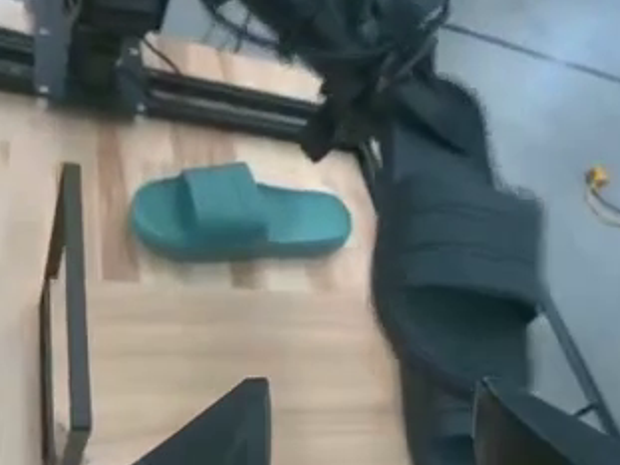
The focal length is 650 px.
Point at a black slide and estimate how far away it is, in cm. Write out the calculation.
Position in the image: (459, 230)
Opposite edges: (381, 326), (525, 346)
Size in the image = sqrt((525 - 381)^2 + (346 - 326)^2) = 145 px
Real size ≈ 8.5 cm
Depth = focal length * real size / size in the image = 650 * 8.5 / 145 = 38.1 cm
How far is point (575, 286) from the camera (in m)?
2.54
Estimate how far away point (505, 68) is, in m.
3.52
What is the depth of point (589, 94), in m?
3.80
